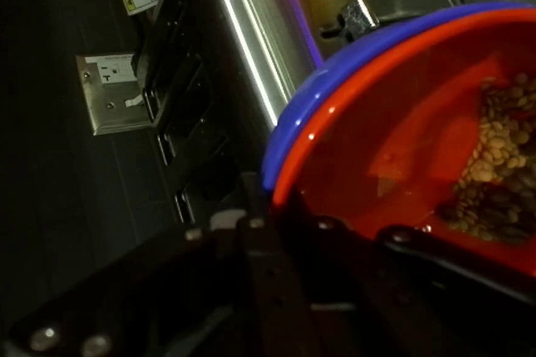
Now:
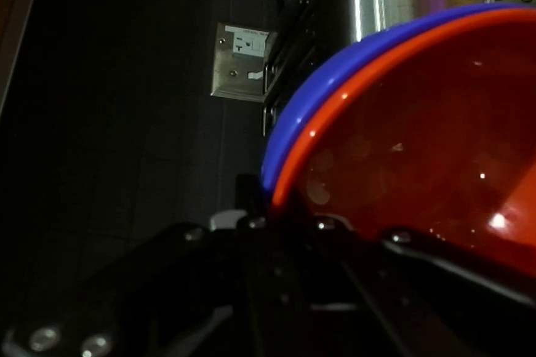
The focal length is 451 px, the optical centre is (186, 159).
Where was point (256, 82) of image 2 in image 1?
[136, 109]
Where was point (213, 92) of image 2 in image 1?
[96, 131]
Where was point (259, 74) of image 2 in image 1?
[136, 99]
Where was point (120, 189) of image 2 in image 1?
[28, 272]
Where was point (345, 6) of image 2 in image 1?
[224, 24]
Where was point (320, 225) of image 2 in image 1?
on the gripper
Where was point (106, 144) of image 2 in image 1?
out of view
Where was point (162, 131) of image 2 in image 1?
[54, 190]
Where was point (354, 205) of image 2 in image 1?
hidden
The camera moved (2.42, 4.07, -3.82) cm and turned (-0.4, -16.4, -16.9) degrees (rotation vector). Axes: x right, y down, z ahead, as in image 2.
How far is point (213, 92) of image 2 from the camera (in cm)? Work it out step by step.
In image 1: (96, 131)
Lens distortion: small
Corrected for the turn = (96, 131) rotated by (0.4, 16.4, 16.9) degrees = (237, 122)
Shift in y = 122 - 92 = 30 px
Pixels from centre = 122 - 159 = -37 px
Depth = (focal length * move down - pixels from centre * move ahead) / shift = (451 * 4.07 - (-37) * (-3.82)) / 30 = (1835.57 - 141.34) / 30 = 1694.23 / 30 = 56.5 cm
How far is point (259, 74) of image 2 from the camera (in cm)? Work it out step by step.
In image 1: (136, 99)
Lens distortion: small
Corrected for the turn = (136, 99) rotated by (0.4, 16.4, 16.9) degrees = (285, 102)
Shift in y = 102 - 74 = 28 px
Pixels from centre = 102 - 159 = -57 px
Depth = (focal length * move down - pixels from centre * move ahead) / shift = (451 * 4.07 - (-57) * (-3.82)) / 28 = (1835.57 - 217.74) / 28 = 1617.83 / 28 = 57.8 cm
